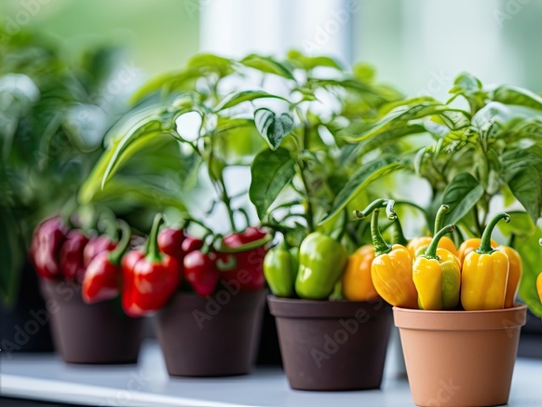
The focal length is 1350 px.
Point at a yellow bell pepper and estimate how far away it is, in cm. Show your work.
Location: (485, 273)
Endpoints: (479, 309), (496, 213)
Size in the image = sqrt((496 - 479)**2 + (309 - 213)**2) = 97 px
Physical size ~ 8.4 cm
Distance = focal length * physical size / size in the image = 1350 * 8.4 / 97 = 116.9 cm
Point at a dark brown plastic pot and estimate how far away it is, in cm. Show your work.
Location: (332, 343)
Endpoints: (279, 333), (386, 351)
Size in the image = sqrt((386 - 279)**2 + (351 - 333)**2) = 109 px
Physical size ~ 10.3 cm
Distance = focal length * physical size / size in the image = 1350 * 10.3 / 109 = 127.6 cm
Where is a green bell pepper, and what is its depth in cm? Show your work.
Location: (319, 266)
Endpoints: (310, 299), (327, 236)
Size in the image = sqrt((327 - 310)**2 + (299 - 236)**2) = 65 px
Physical size ~ 6.2 cm
Distance = focal length * physical size / size in the image = 1350 * 6.2 / 65 = 128.8 cm
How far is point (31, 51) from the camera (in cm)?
178.9
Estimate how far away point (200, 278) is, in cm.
138.8
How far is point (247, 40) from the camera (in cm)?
179.5
